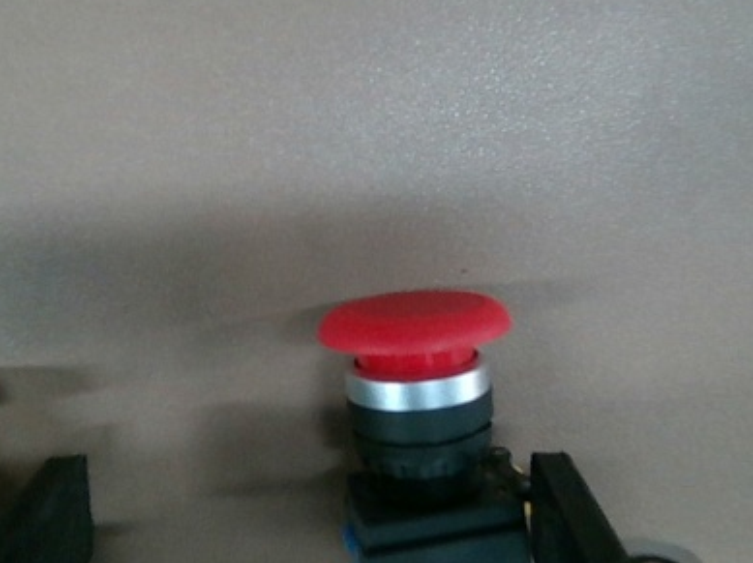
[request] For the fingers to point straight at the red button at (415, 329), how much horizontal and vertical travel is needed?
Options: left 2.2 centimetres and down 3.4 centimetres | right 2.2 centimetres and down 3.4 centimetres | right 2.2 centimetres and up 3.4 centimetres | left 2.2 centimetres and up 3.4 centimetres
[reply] right 2.2 centimetres and up 3.4 centimetres
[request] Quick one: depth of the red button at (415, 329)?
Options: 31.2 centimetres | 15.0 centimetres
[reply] 15.0 centimetres
